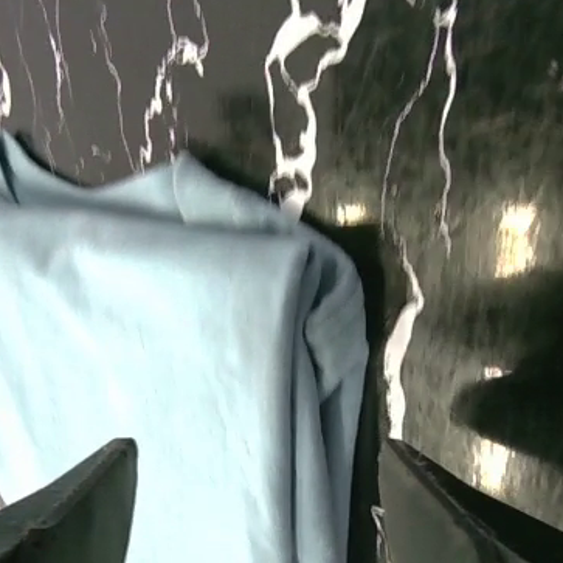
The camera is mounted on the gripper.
Depth-wise, along the approach, the cloth at (155, 309) lies in front of the fingers by 5.9cm.
